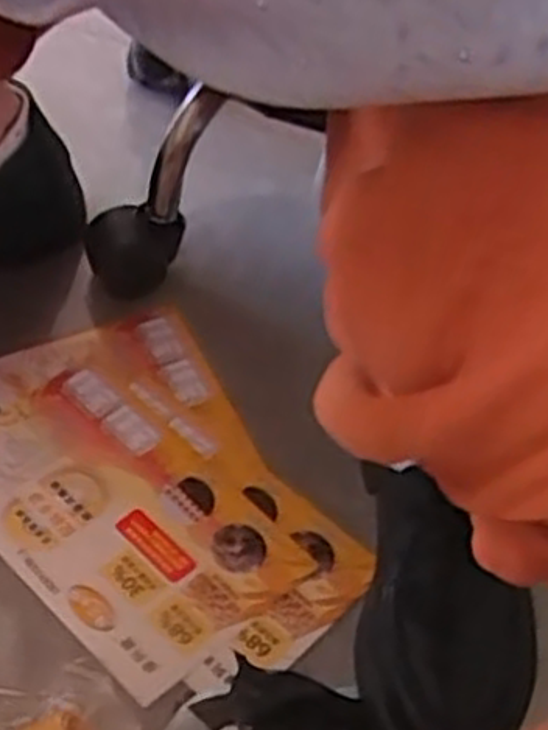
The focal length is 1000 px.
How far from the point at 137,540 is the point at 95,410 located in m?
0.100

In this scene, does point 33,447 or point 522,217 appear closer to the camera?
point 522,217

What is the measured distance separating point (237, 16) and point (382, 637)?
0.357m

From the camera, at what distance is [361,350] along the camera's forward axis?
1.024 feet

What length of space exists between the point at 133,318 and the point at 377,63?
0.473m

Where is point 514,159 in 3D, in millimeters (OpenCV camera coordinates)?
(49, -41, 232)

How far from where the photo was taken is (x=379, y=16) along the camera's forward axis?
0.746ft

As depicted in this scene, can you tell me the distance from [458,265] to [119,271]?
17.98 inches

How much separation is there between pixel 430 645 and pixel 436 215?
1.065ft

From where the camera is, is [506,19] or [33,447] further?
[33,447]

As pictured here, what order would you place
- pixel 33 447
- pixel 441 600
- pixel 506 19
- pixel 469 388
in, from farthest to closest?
pixel 33 447, pixel 441 600, pixel 469 388, pixel 506 19

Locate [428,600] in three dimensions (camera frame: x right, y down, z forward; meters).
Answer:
(0.081, 0.124, 0.527)

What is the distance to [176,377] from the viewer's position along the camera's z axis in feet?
2.188

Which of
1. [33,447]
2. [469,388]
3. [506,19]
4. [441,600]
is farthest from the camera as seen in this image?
[33,447]

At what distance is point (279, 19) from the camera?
0.248 metres

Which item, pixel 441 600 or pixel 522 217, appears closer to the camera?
pixel 522 217

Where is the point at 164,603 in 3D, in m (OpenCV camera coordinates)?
(-0.062, 0.137, 0.560)

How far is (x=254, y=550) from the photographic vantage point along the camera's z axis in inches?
23.33

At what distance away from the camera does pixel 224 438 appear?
641 mm

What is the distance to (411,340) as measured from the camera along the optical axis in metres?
0.274

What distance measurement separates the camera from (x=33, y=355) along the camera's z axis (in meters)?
0.664

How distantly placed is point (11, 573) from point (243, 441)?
0.172 metres

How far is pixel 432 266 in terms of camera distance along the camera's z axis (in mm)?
259
